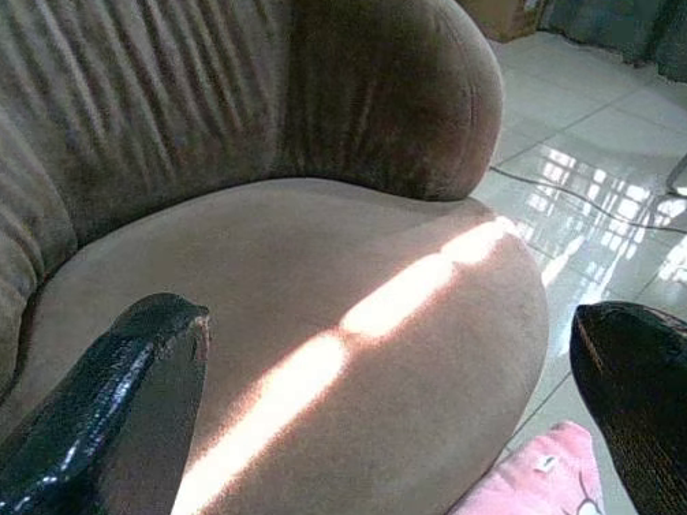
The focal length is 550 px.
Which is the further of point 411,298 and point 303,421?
point 411,298

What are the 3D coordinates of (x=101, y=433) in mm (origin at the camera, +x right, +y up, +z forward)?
(-27, -20, 62)

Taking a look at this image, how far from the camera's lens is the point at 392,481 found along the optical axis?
47.6 cm

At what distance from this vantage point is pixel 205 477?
0.439 m

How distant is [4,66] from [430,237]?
507mm

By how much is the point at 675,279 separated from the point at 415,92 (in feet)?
3.168

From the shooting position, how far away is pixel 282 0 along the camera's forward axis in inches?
29.29

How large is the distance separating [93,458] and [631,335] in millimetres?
76

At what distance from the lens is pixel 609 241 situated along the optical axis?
144.2cm

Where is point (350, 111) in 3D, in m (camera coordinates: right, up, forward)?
(0.009, 0.203, 0.787)

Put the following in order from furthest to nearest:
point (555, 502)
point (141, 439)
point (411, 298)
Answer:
point (411, 298) → point (555, 502) → point (141, 439)

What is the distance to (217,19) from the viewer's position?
71.5cm

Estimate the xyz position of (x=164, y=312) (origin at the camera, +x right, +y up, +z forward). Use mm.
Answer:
(-29, -9, 89)

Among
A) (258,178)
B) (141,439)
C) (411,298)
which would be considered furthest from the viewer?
(258,178)

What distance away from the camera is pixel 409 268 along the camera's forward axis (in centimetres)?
65.1

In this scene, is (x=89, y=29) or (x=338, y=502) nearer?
(x=338, y=502)

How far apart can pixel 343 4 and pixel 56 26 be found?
0.345m

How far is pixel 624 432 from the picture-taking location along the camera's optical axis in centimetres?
8.6

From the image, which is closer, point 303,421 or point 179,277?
point 303,421

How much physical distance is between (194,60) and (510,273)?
476 mm

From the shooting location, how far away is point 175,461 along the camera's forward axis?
84 millimetres

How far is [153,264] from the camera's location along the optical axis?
2.114 feet

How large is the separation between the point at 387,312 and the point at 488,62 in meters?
0.388
